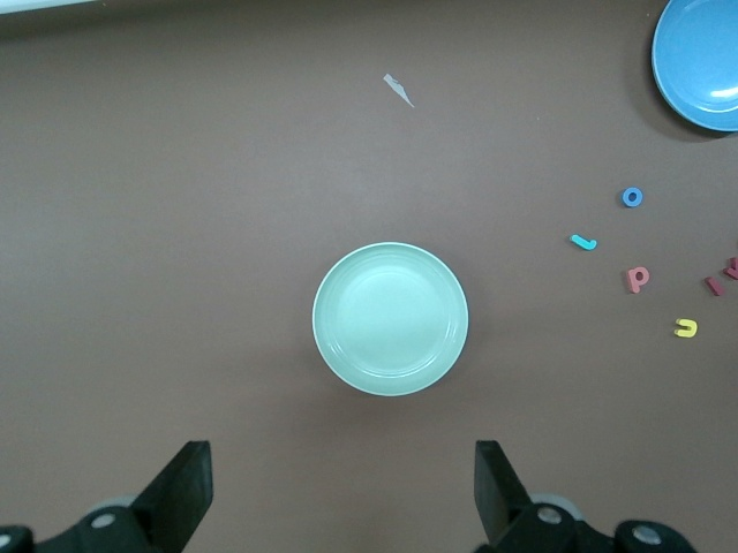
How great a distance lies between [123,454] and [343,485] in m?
0.31

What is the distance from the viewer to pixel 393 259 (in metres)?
0.58

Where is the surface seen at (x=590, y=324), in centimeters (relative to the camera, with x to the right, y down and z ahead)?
(29.0, 5.7, 59.0)

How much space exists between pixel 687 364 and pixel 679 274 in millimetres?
122

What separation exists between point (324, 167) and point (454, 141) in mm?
171

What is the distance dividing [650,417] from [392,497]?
36.7 cm

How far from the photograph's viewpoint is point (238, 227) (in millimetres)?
587

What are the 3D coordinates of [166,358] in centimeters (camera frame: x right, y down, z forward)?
(-27.9, 10.5, 60.3)

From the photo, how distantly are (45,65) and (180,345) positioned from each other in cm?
40.1

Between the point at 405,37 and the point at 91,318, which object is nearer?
the point at 405,37

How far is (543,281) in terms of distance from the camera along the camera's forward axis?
0.59 meters

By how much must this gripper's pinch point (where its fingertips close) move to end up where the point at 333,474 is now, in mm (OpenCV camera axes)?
(-43, 203, 448)

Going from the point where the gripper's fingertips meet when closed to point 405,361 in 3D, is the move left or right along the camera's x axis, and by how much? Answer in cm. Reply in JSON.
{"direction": "right", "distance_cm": 5.3}

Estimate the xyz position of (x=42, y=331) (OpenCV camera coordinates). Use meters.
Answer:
(-0.450, 0.068, 0.603)

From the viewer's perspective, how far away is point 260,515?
61.9 cm

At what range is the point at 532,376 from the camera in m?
0.60

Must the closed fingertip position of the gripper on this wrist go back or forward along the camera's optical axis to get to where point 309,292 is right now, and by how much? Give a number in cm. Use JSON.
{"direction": "forward", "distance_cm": 42.8}

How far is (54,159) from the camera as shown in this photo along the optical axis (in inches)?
22.95

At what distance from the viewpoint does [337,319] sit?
1.926 feet

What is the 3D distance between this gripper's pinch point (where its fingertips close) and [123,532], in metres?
0.08

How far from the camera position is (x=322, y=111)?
0.57 metres

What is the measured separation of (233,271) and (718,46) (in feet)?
2.21

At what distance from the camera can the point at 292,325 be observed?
0.60 meters

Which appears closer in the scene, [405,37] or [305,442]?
[405,37]

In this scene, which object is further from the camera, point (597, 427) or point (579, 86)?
point (597, 427)
